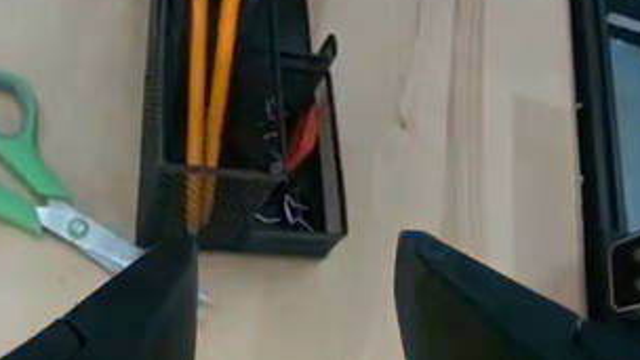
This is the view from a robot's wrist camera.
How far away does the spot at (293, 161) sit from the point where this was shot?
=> The range from the camera to the spot at (293, 161) is 14.7 inches.
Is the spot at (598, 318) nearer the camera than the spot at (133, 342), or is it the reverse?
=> Comparing how far the spot at (598, 318) and the spot at (133, 342) are from the camera, the nearer is the spot at (133, 342).
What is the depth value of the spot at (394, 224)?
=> The spot at (394, 224) appears at a camera distance of 16.2 inches.
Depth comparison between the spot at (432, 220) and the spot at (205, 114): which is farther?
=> As for the spot at (432, 220) and the spot at (205, 114), the farther away is the spot at (432, 220).
